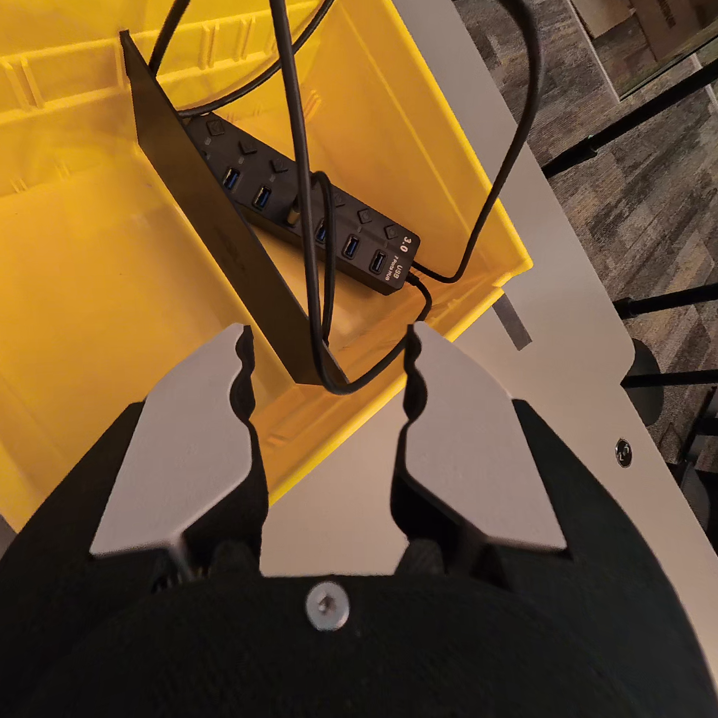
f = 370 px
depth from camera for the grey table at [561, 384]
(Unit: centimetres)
40.9 centimetres.

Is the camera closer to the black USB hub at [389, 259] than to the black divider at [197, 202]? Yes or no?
No.

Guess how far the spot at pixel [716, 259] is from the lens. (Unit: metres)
2.396 metres.

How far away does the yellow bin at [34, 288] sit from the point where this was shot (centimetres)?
19.1 centimetres.

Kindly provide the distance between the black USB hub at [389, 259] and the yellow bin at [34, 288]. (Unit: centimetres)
21.6 centimetres.

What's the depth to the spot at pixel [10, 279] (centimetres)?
18.6 centimetres.

